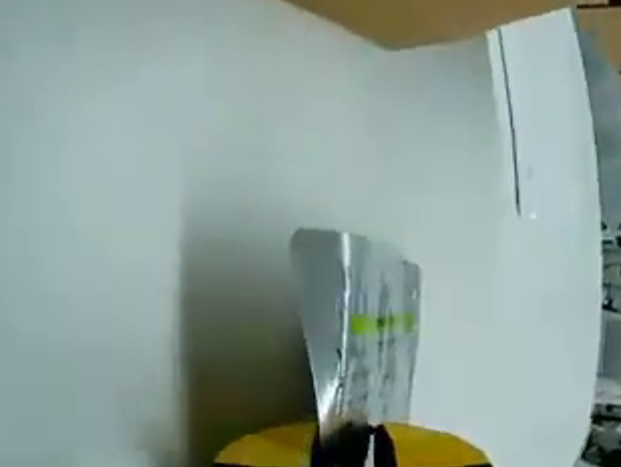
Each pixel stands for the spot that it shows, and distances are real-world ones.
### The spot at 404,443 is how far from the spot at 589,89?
Straight line: 102.0cm.

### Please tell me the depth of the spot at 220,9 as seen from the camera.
Looks like 12.0cm.

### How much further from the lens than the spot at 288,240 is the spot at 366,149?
Depth difference is 3.2cm.

